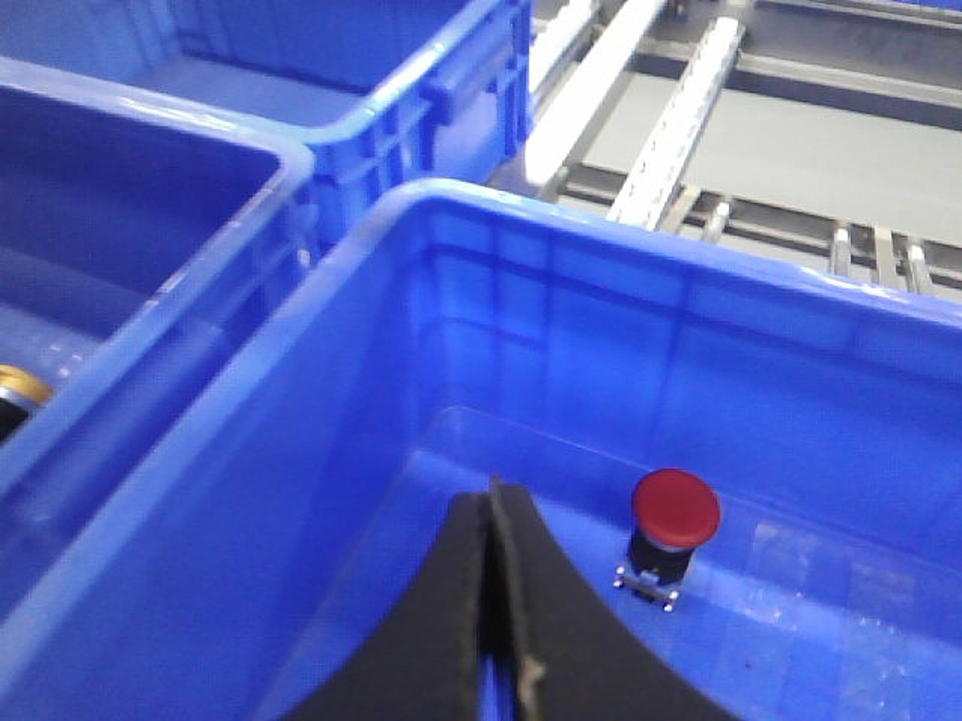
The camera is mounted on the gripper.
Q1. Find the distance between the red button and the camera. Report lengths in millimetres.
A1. It's roughly 331 mm from the lens.

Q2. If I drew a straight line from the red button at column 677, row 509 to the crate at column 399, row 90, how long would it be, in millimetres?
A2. Roughly 274 mm in a straight line.

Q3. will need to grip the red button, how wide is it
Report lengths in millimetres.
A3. Maybe 37 mm.

